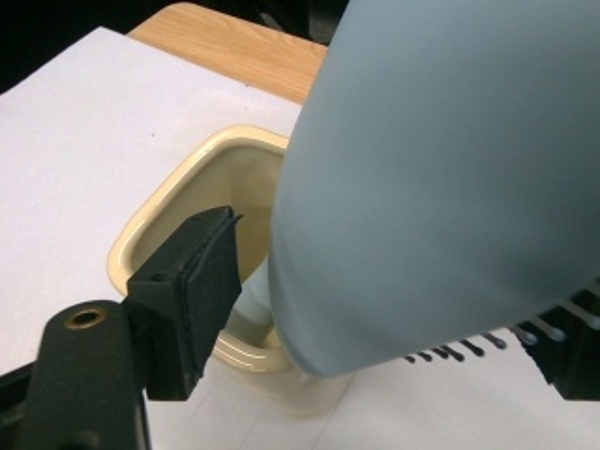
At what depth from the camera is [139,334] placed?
0.071 metres

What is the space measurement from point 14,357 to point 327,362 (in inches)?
9.38

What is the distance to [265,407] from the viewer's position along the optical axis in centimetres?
21.0

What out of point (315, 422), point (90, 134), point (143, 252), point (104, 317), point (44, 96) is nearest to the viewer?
point (104, 317)

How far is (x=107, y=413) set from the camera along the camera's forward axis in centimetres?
5.0

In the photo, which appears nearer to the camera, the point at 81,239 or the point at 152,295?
the point at 152,295

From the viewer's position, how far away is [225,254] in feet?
0.307

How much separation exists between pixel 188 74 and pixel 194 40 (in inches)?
3.37

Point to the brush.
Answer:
(495,169)

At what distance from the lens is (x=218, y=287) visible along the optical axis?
89mm

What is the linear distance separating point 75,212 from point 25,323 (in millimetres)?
80

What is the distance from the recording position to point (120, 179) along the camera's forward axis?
311 millimetres

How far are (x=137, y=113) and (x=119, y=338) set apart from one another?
0.325m

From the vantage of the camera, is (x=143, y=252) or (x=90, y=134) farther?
(x=90, y=134)

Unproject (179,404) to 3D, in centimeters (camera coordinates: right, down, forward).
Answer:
(-6.3, 9.3, 21.7)

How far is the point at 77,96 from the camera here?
372 millimetres

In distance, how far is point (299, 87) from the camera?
0.374m

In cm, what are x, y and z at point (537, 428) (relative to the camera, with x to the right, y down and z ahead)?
(11.3, 9.7, 18.6)
